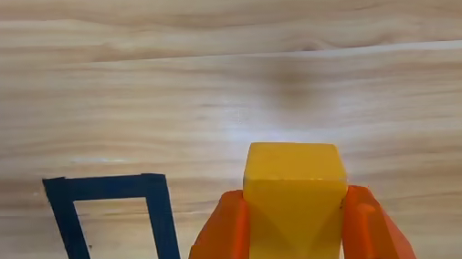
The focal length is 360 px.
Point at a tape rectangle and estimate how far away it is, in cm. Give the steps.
Pixel: (162, 227)
Opposite edges: (59, 231), (174, 225)
Apparent size = √((174 - 59)² + (231 - 225)²) = 115 px
Physical size ≈ 10.2 cm
Depth = focal length × physical size / apparent size = 360 × 10.2 / 115 = 31.9 cm
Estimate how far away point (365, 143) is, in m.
0.273
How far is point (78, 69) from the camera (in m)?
0.255
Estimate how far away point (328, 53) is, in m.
0.248
